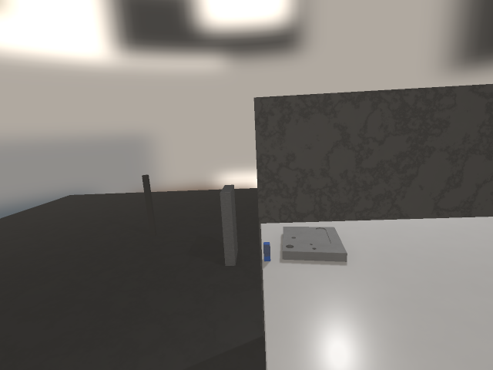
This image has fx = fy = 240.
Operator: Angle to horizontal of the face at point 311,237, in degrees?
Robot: 0 deg
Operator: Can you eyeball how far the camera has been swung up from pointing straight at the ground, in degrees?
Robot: 78 deg
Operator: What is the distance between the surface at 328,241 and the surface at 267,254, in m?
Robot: 0.198 m
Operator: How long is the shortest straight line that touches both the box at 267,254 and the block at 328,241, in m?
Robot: 0.034 m
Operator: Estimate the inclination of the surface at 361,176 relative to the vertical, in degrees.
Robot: 0 deg
